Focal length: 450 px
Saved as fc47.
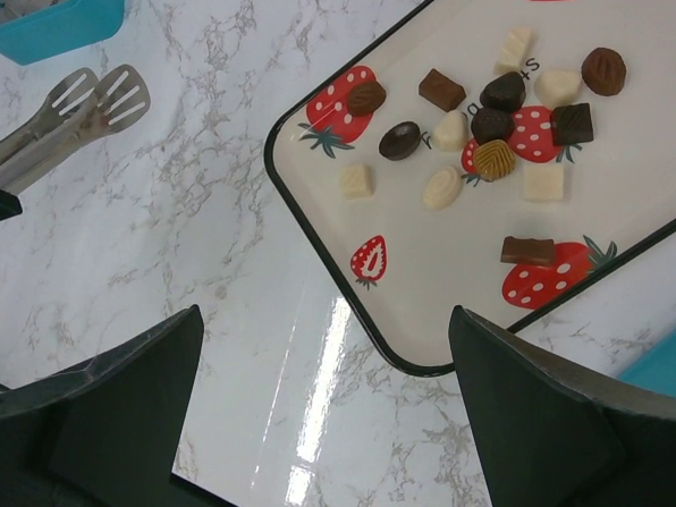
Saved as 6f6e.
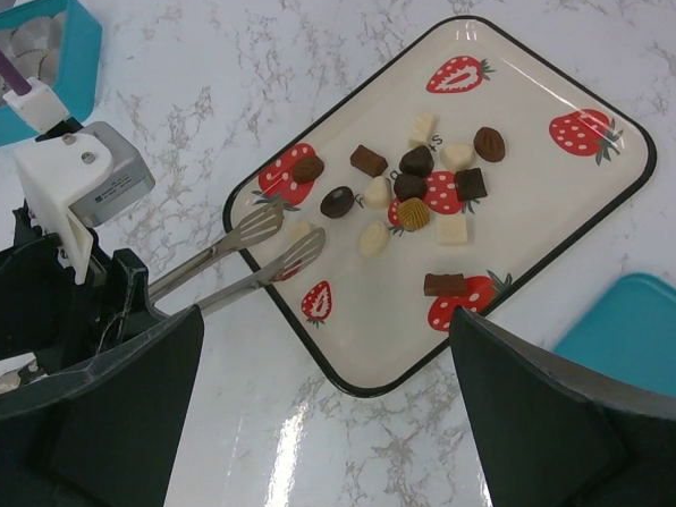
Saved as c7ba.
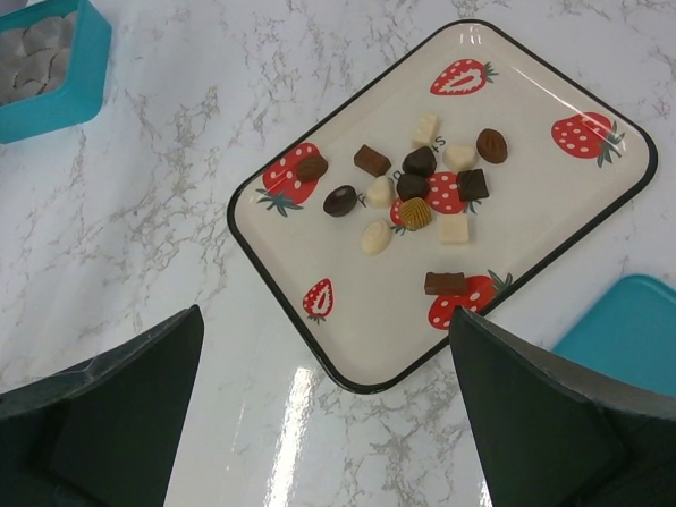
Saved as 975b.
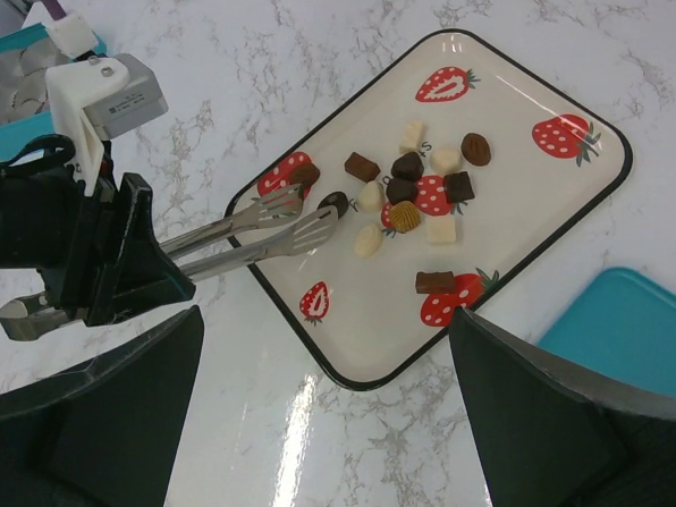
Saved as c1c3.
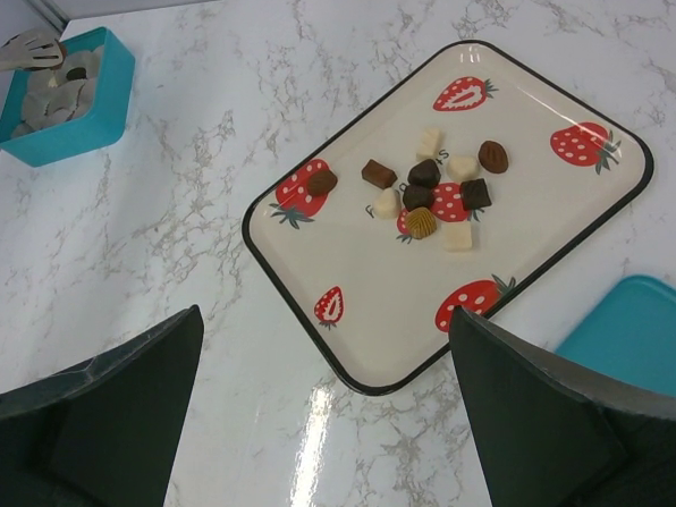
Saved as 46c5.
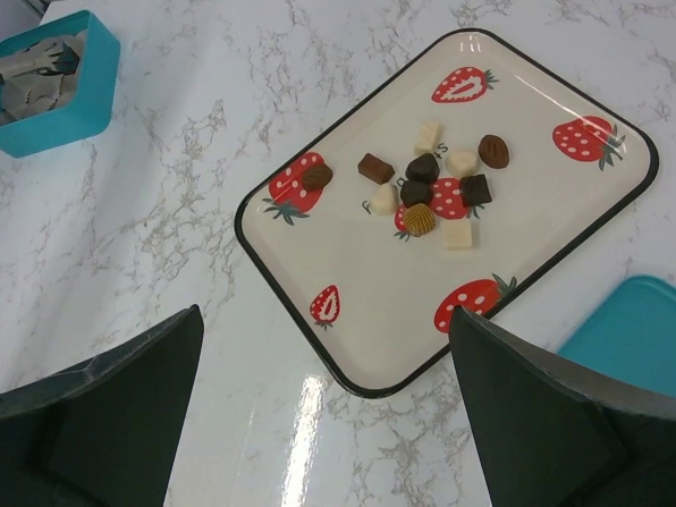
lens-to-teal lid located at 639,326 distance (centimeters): 35.7
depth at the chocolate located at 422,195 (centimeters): 43.6
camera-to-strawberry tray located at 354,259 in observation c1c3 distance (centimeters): 46.1
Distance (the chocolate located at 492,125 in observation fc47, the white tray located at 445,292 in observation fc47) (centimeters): 13.3
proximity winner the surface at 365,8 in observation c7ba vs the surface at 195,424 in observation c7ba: surface at 195,424 in observation c7ba
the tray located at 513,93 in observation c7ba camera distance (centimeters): 45.3
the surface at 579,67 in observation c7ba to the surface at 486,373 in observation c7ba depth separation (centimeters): 33.4
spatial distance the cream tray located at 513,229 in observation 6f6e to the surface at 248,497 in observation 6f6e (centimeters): 33.7
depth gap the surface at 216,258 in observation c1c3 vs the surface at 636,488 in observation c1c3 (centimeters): 45.5
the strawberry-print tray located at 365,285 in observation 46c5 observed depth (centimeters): 43.3
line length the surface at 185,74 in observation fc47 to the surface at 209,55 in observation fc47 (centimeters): 3.4
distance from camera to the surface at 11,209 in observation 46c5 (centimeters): 61.8
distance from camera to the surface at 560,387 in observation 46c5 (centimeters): 8.2
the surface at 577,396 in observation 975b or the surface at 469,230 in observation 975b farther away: surface at 469,230 in observation 975b
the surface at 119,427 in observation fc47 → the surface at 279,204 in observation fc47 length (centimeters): 32.9
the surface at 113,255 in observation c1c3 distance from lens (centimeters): 56.3
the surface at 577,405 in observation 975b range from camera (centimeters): 7.4
